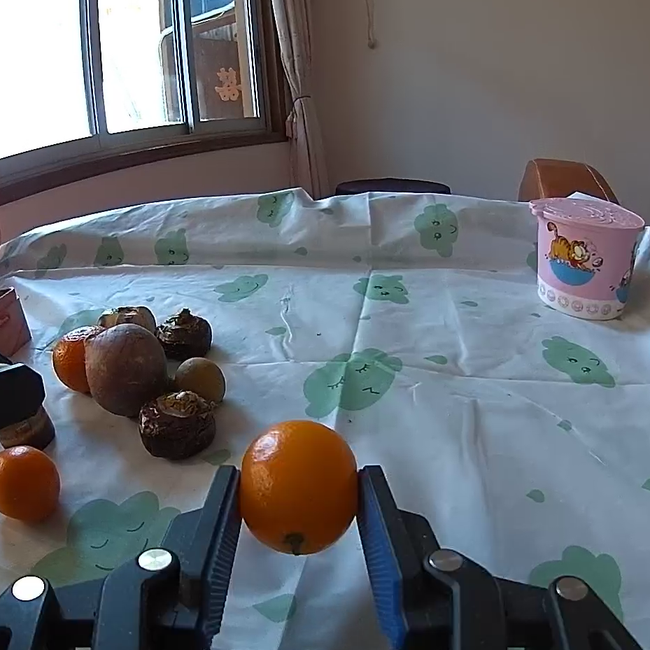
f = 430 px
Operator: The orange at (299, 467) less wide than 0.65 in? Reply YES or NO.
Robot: NO
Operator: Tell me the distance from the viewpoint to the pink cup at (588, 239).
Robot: approximately 10 in
